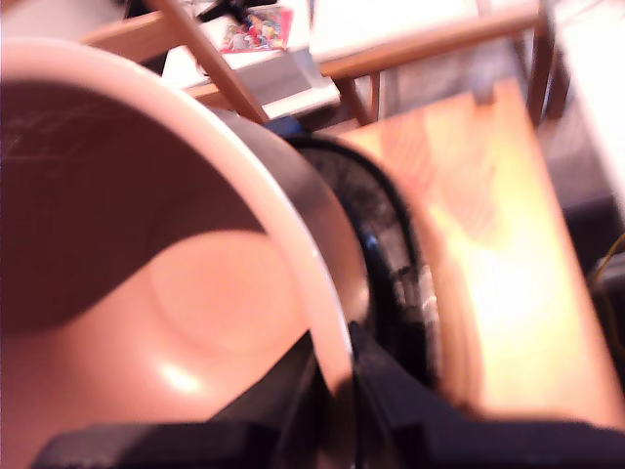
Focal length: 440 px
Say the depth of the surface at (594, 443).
about 2.1 inches
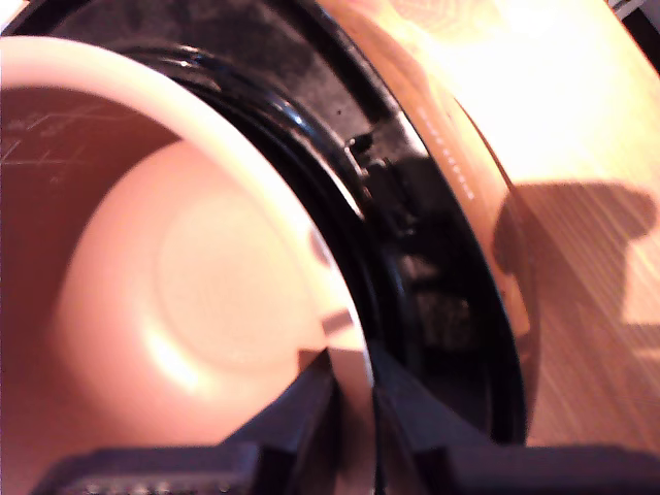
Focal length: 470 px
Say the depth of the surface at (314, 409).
about 3.6 inches
